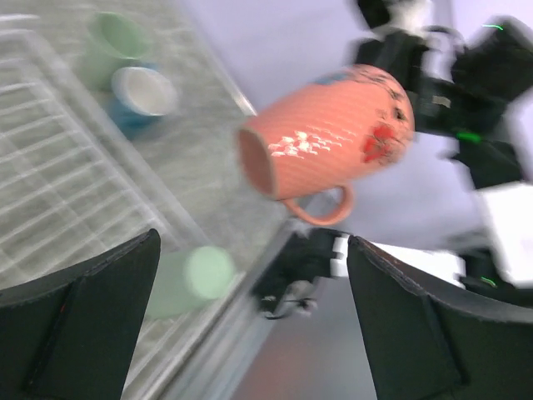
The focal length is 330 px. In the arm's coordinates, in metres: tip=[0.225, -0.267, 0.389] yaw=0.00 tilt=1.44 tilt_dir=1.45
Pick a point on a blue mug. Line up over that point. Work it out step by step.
Blue mug: pixel (145, 96)
Going straight down, the gripper lands at: (65, 327)
Offset right in the picture ≈ 0.003 m
Offset up in the picture ≈ 0.333 m
Picture right, in the arm's axes = (cos(yaw), sin(yaw)) = (cos(0.00), sin(0.00)) = (1.000, 0.000)
Picture up, in the arm's axes = (-sin(yaw), cos(yaw)) = (0.000, 1.000)
Move = offset right * picture right + offset up * picture up = 0.003 * (1.000, 0.000) + 0.333 * (0.000, 1.000) = (0.003, 0.333) m
Target = tip + move = (0.225, -0.267) + (0.003, 0.333) = (0.228, 0.066) m
Distance to move = sqrt(0.003^2 + 0.333^2) = 0.333 m
Lined up to begin with (within 0.02 m)? 0.333 >= 0.02, so no
